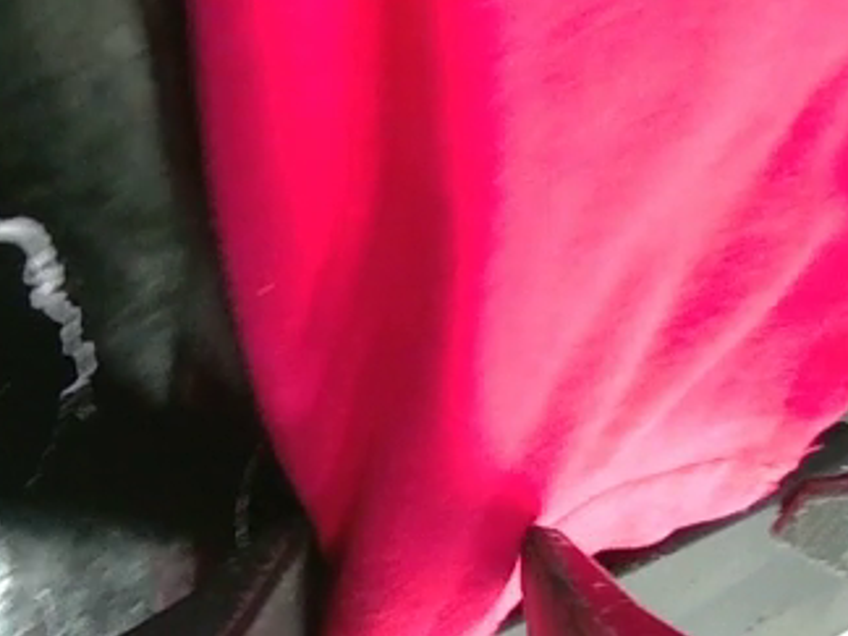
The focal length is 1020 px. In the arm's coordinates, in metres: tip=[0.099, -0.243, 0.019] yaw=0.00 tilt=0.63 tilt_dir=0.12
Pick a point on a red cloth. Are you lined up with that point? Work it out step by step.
Red cloth: at (598, 82)
Where the gripper would land if lowered vertically: (412, 552)
Offset right in the picture ≈ 0.027 m
Offset up in the picture ≈ 0.065 m
Picture right, in the arm's axes = (cos(yaw), sin(yaw)) = (cos(0.00), sin(0.00)) = (1.000, 0.000)
Picture up, in the arm's axes = (-sin(yaw), cos(yaw)) = (0.000, 1.000)
Move = offset right × picture right + offset up × picture up = 0.027 × (1.000, 0.000) + 0.065 × (0.000, 1.000) = (0.027, 0.065) m
New position = tip + move = (0.099, -0.243) + (0.027, 0.065) = (0.126, -0.178) m
Distance to move = √(0.027² + 0.065²) = 0.070 m
Lined up (within 0.02 m)? 0.070 ≥ 0.02, so no
